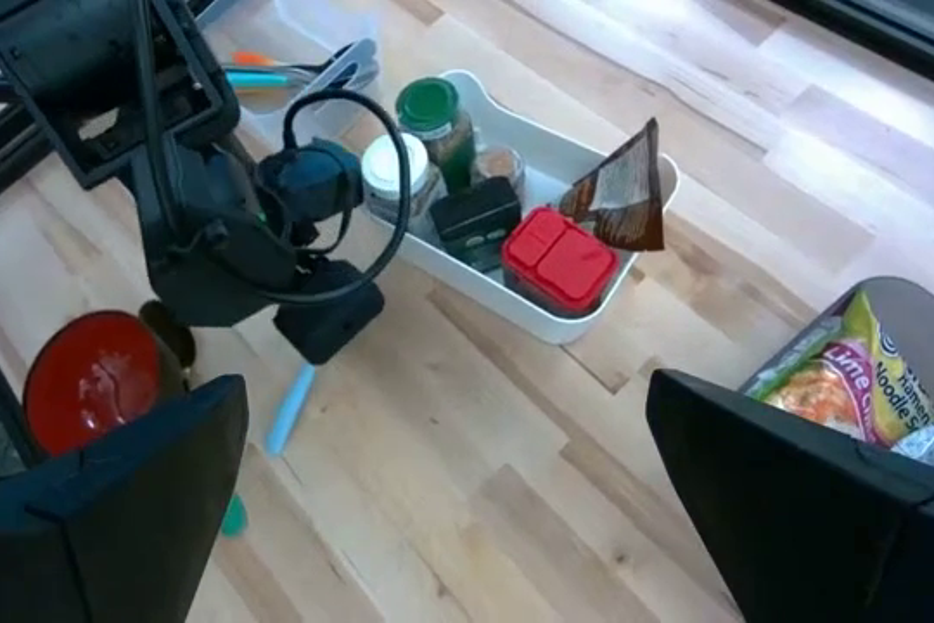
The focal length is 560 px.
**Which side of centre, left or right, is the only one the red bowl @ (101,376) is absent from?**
right

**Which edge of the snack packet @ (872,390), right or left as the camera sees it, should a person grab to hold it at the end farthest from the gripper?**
right

